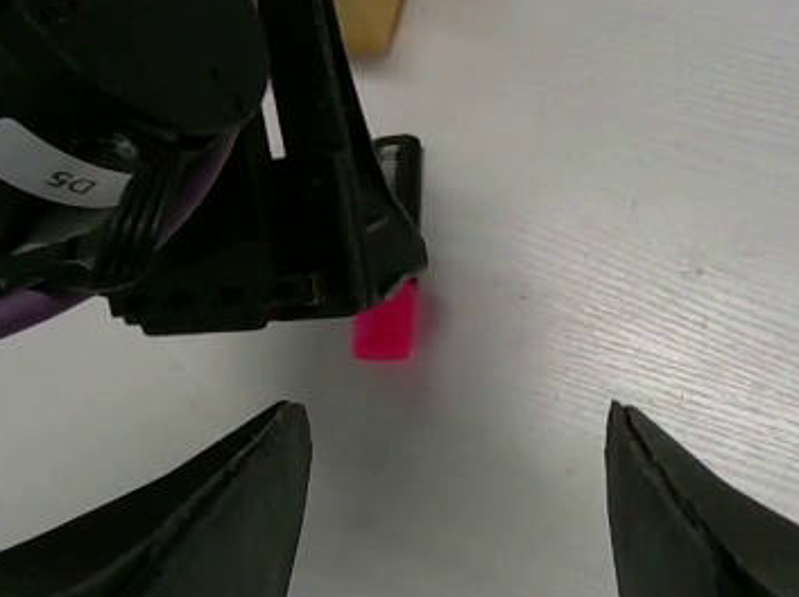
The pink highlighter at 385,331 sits 233 mm from the gripper's fingertips.
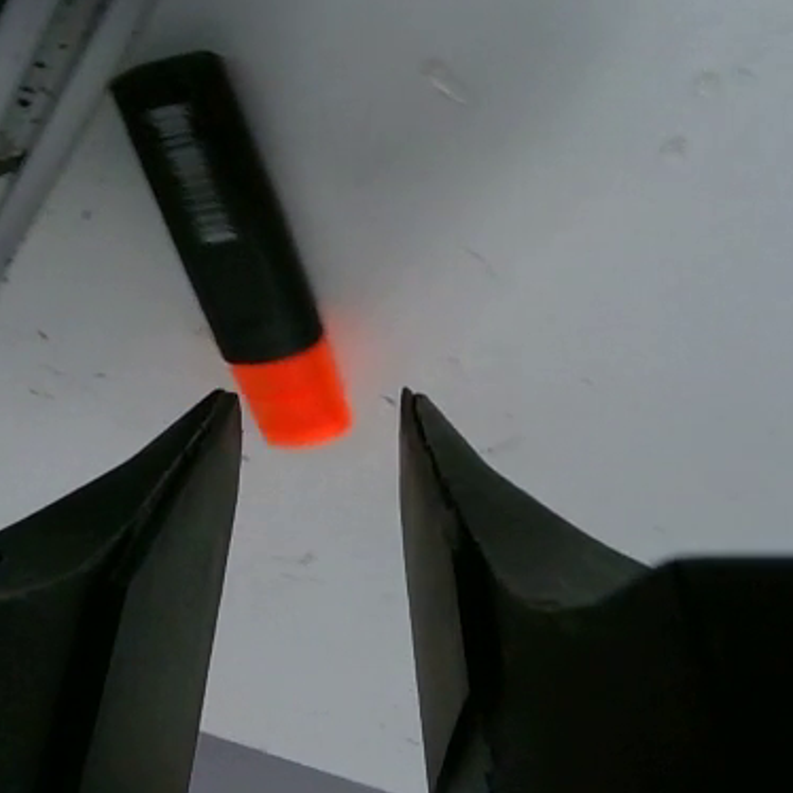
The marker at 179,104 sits 68 mm from the gripper's fingertips.
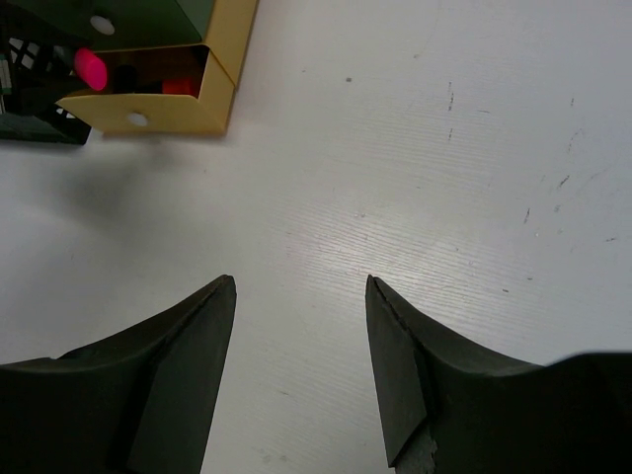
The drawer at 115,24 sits 374 mm from the gripper's fingertips.
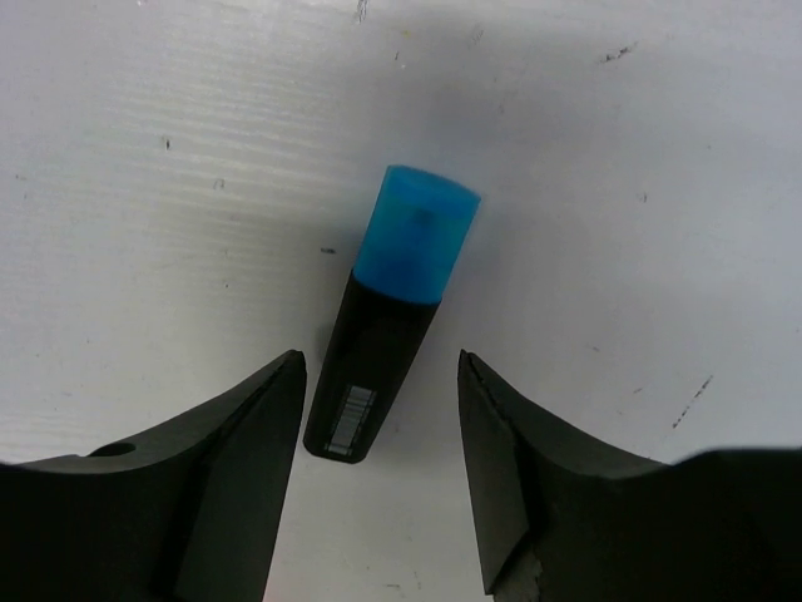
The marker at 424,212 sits 49 mm from the gripper's fingertips.
